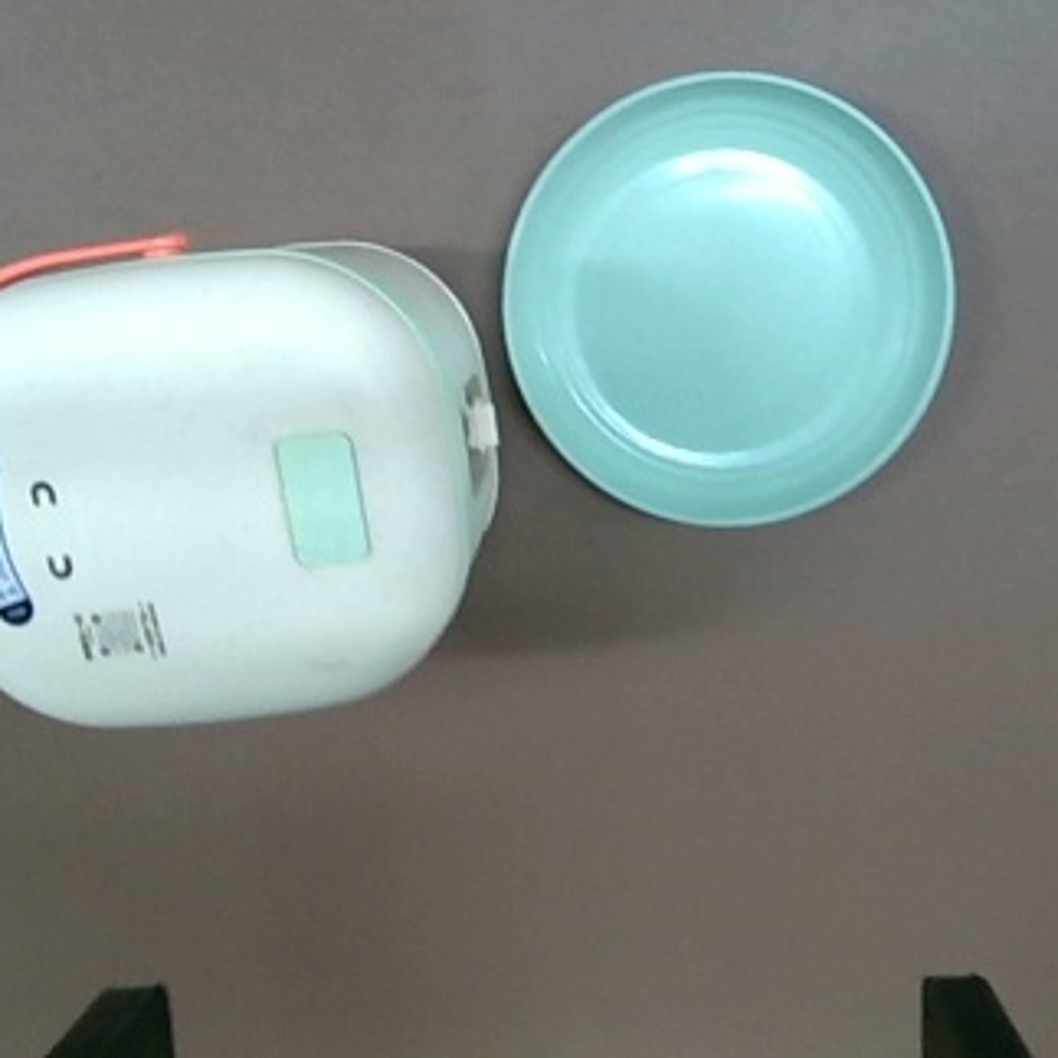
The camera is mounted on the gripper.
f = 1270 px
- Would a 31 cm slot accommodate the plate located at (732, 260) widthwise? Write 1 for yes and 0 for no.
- 1
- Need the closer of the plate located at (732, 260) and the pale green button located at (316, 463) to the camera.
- The pale green button, I think.
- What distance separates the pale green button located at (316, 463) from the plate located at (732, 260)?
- Roughly 23.8 cm.
